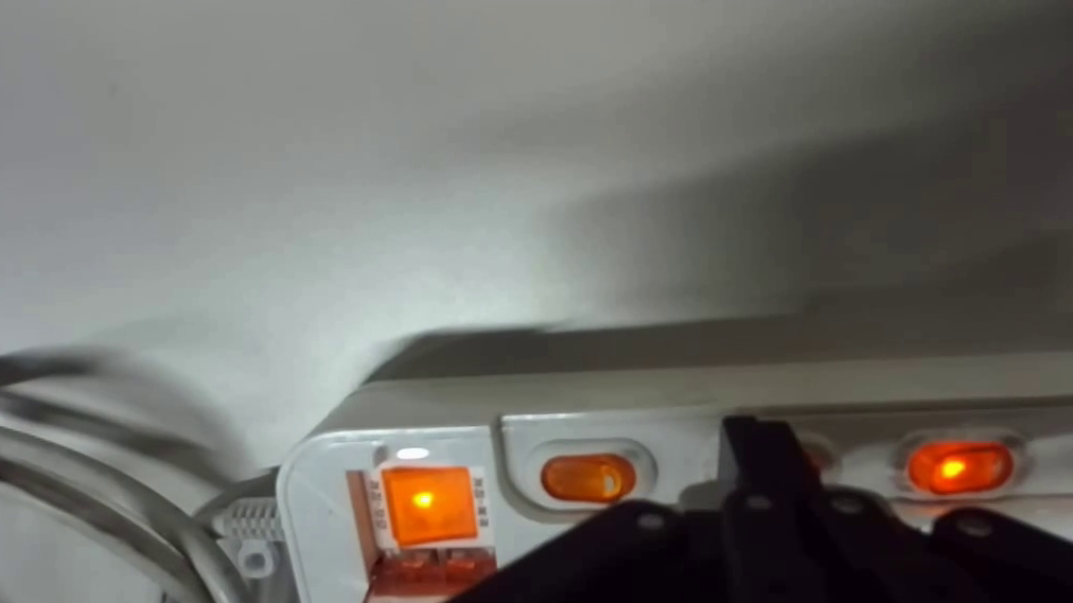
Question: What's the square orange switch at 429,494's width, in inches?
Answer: approx. 0.8 in

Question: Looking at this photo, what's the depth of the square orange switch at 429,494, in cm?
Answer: approx. 18.7 cm

